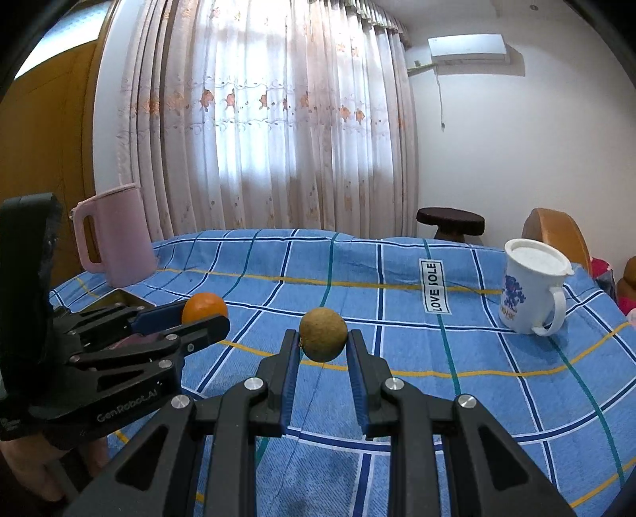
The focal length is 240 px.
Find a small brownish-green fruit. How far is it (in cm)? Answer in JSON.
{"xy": [323, 329], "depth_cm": 11.0}
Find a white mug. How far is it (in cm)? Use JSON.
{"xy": [524, 313], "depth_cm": 21.4}
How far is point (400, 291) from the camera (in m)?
0.33
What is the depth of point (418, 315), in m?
0.29
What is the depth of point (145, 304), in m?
0.26
